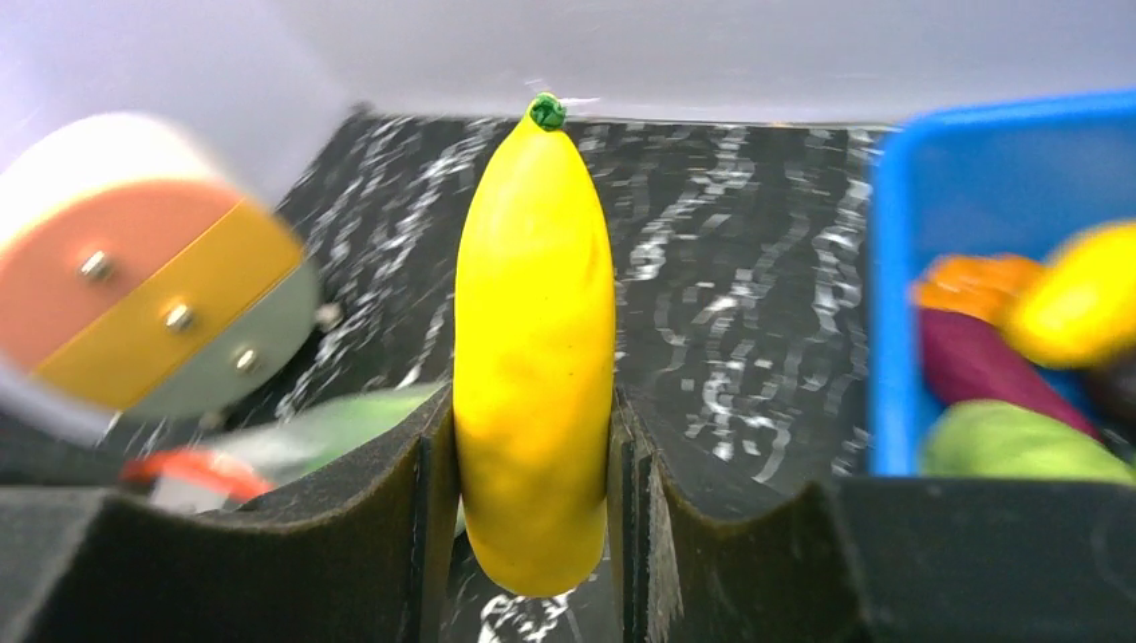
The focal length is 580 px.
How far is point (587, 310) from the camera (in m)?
0.111
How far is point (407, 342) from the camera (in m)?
0.582
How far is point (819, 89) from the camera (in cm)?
53.6
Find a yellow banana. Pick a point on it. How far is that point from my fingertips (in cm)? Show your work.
Where the fingertips would meet: at (536, 394), depth ≈ 14.9 cm
Yellow banana: at (533, 288), depth ≈ 10.5 cm
Ahead = object depth - fingertip depth = 10.5 - 14.9 = -4.4 cm
Right of the fingertips ≈ 0.2 cm
Down from the fingertips ≈ -2.4 cm
Distance = √(ahead² + right² + down²) = √((-4.4)² + 0.2² + (-2.4)²) = 5.0 cm
